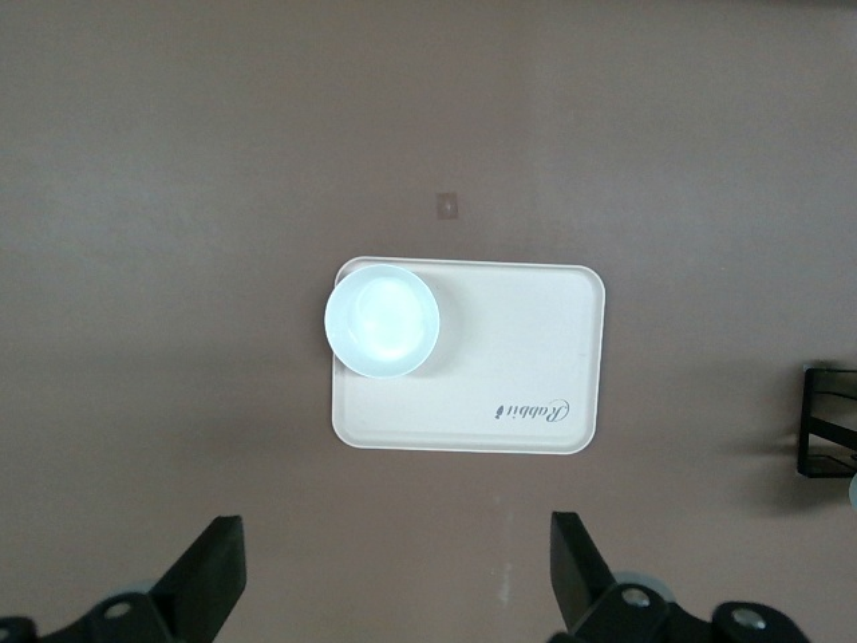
To line the tool tip up with the wider white cup at column 382, row 315, do you move up or down in the image? Tell me briefly. Answer: Up, as the camera sees it.
Along the line the hand is pointing, how far ahead of the fingertips does the wider white cup at column 382, row 315 lie in cm? Tell me briefly. Answer: 41.5 cm along the approach axis.
The wider white cup at column 382, row 315 left of the gripper? (yes/no) Answer: yes
